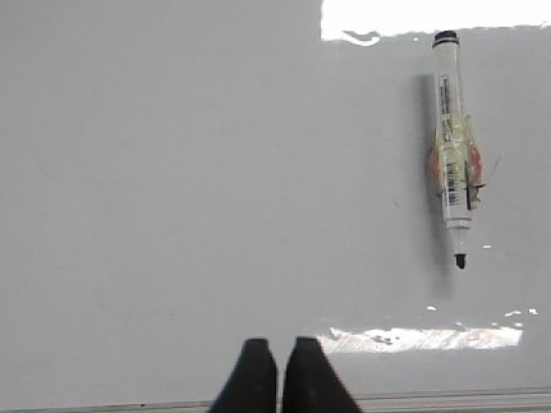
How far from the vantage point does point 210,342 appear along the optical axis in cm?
33.8

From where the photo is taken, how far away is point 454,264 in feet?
1.153

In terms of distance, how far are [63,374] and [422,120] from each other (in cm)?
24.6

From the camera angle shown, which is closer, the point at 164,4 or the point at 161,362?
the point at 161,362

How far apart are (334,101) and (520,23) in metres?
0.130

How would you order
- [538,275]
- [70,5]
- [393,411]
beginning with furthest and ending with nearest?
[70,5] > [538,275] > [393,411]

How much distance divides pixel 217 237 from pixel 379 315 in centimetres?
9.9

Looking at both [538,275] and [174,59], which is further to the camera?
[174,59]

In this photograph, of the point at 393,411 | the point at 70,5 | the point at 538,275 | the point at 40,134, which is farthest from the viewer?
the point at 70,5

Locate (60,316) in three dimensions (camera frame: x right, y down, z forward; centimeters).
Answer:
(-11.5, 5.9, 34.1)

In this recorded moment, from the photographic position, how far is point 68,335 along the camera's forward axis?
0.338 meters

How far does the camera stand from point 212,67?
387 millimetres

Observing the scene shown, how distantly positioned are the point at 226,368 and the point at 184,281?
0.052 m

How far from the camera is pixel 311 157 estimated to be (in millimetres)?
369

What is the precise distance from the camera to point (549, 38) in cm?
39.3

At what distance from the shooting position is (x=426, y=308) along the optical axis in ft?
1.129

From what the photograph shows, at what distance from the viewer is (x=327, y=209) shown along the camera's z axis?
36.0 centimetres

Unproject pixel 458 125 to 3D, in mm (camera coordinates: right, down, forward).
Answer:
(101, -44, 347)

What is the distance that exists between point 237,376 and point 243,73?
310 millimetres

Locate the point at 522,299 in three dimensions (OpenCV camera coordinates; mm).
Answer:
(135, 51, 346)

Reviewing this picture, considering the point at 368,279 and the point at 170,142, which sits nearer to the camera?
the point at 368,279

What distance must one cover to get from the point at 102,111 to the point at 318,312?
174 millimetres

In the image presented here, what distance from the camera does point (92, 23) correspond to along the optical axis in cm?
39.5
